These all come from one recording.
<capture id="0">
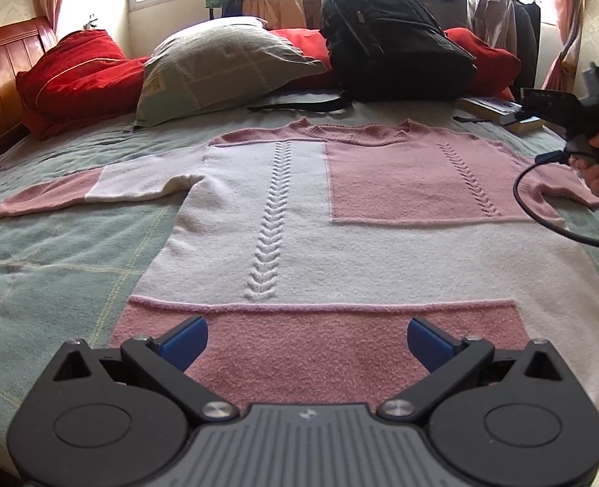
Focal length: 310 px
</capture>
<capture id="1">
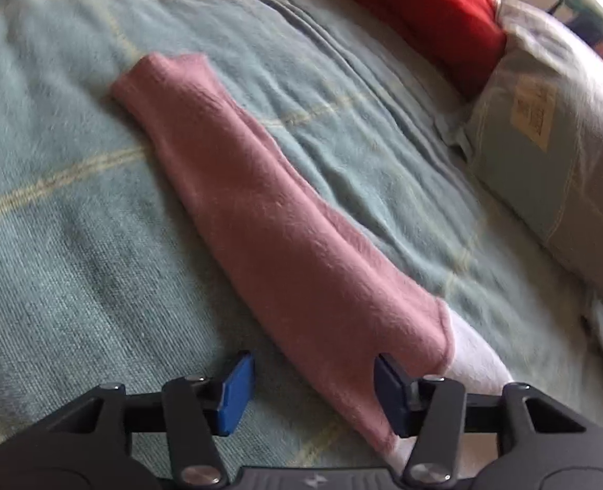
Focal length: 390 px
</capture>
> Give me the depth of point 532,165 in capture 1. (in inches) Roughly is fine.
15
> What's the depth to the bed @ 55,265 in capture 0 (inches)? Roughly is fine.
10
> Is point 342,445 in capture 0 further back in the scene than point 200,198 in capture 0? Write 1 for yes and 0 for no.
0
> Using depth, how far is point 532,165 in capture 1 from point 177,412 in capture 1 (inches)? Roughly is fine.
17
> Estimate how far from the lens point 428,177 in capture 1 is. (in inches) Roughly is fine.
13
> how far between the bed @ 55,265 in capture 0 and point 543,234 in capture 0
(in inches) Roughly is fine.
20
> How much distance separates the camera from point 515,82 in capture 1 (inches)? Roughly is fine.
16
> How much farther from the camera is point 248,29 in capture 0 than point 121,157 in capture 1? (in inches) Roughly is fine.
20
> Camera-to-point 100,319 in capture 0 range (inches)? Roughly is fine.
8
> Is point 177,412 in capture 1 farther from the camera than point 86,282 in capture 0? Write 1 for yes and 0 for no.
0
